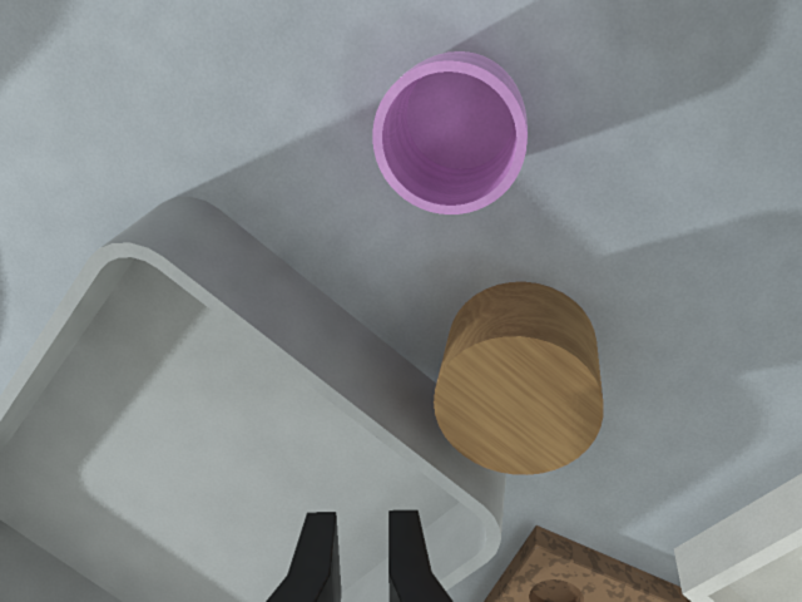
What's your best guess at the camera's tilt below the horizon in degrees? Roughly 61°
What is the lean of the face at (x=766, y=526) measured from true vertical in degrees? Roughly 0°
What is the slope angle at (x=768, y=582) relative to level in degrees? Roughly 0°
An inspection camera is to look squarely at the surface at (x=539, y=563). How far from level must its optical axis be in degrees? Roughly 90°
